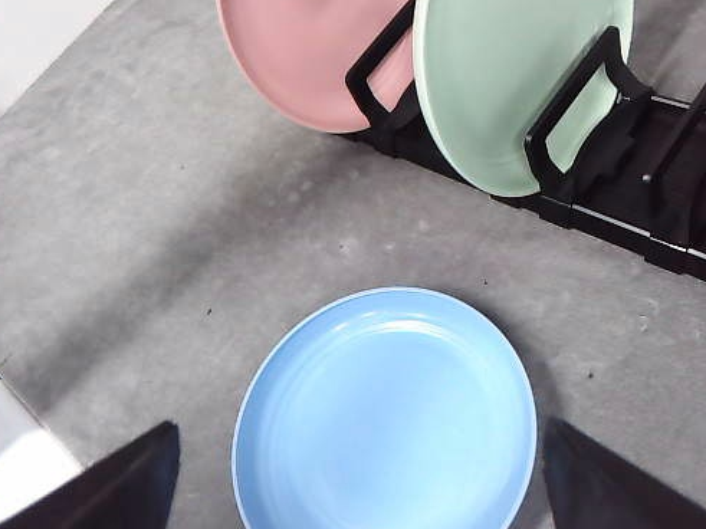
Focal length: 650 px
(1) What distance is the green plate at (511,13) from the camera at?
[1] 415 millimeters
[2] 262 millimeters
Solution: 1
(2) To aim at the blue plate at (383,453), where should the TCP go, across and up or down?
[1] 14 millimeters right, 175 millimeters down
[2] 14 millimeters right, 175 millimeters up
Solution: 1
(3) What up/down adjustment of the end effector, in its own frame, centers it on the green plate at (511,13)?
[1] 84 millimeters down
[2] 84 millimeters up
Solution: 2
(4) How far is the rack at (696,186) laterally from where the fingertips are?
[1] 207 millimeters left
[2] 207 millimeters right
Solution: 2
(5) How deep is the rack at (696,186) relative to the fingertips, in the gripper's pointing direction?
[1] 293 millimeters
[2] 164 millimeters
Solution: 1
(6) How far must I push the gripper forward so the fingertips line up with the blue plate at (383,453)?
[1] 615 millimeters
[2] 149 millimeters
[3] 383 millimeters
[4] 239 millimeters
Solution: 4
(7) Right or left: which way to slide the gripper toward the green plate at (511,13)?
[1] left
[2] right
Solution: 2
